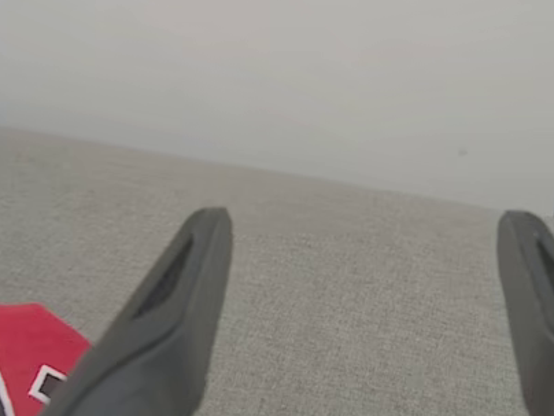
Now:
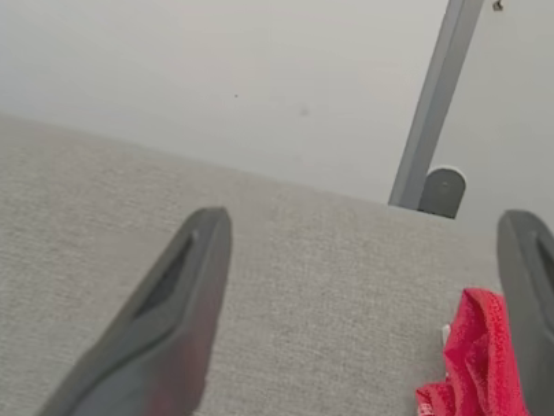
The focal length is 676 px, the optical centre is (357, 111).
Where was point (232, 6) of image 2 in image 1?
[394, 58]
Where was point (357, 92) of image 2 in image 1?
[513, 128]
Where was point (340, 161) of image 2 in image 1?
[501, 196]
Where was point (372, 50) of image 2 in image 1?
[525, 86]
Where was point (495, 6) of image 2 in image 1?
out of view
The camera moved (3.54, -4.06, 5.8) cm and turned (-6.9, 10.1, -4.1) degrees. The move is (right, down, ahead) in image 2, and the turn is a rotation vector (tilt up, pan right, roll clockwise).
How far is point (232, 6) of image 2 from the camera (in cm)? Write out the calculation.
In image 1: (394, 58)
Lens distortion: small
With the camera's turn undone = (394, 58) rotated by (6.9, -10.1, 4.1) degrees = (281, -27)
Shift in x = 281 - 232 = 49 px
Pixels from centre = 281 - 357 = -76 px
Depth = (focal length * move right - pixels from centre * move ahead) / shift = (676 * 3.54 - (-76) * 5.8) / 49 = (2393.04 - (-440.8)) / 49 = 2833.84 / 49 = 57.8 cm
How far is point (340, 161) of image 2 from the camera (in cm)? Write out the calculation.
In image 1: (501, 196)
Lens distortion: small
With the camera's turn undone = (501, 196) rotated by (6.9, -10.1, 4.1) degrees = (376, 119)
Shift in y = 119 - 161 = -42 px
Pixels from centre = 119 - 111 = 8 px
Depth = (focal length * move down - pixels from centre * move ahead) / shift = (676 * (-4.06) - 8 * 5.8) / (-42) = (-2744.56 - 46.4) / (-42) = -2790.96 / (-42) = 66.5 cm
